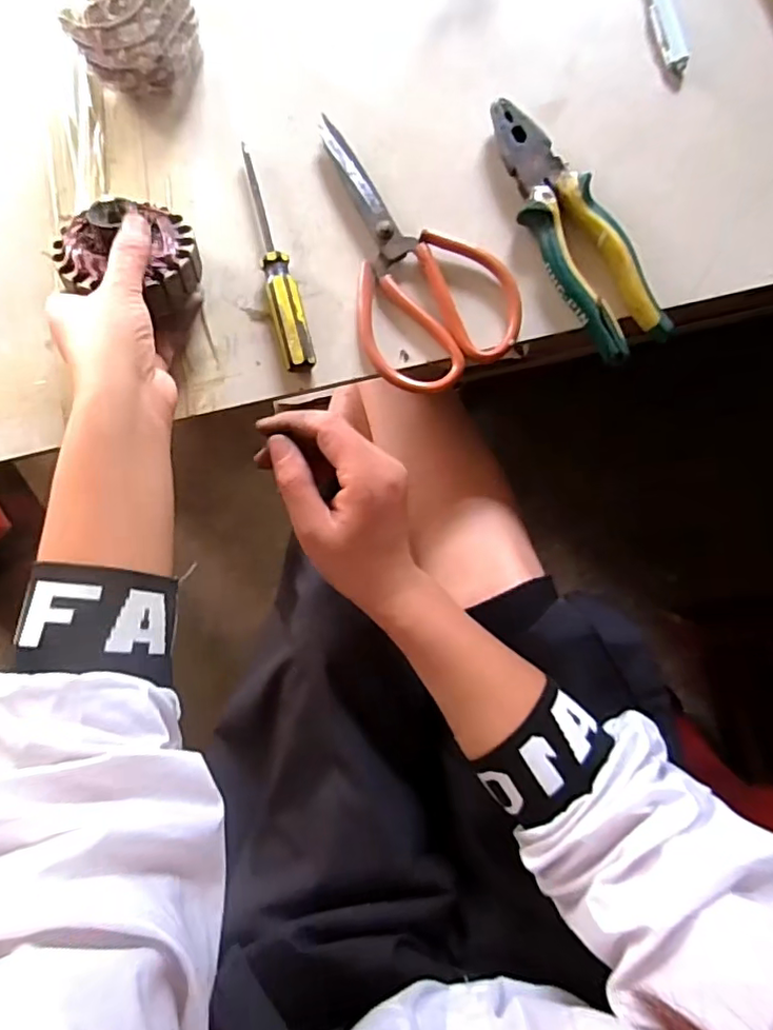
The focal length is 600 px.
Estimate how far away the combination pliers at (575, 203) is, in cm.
40.5
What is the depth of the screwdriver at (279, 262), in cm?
41.4
